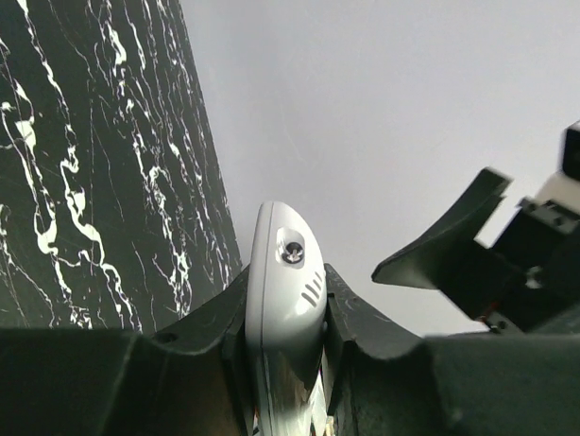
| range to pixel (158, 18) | 0.520 m |
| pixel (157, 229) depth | 0.414 m |
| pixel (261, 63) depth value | 0.700 m |
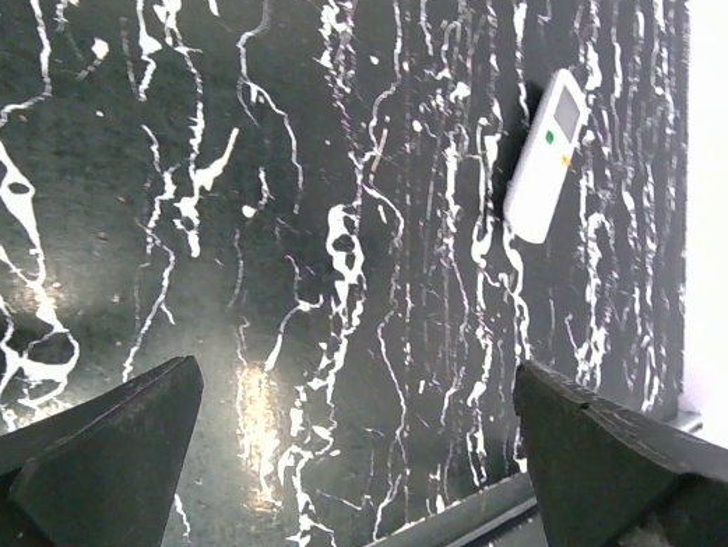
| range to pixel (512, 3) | 0.419 m |
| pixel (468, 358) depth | 0.386 m |
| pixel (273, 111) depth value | 0.276 m |
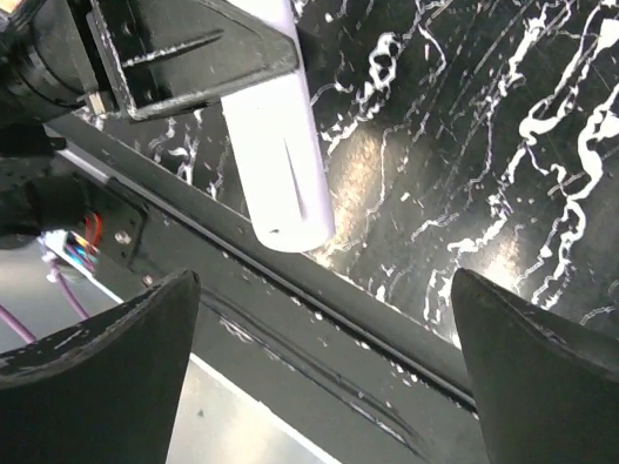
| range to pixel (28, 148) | 0.302 m |
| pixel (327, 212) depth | 0.227 m |
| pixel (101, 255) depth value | 0.541 m |
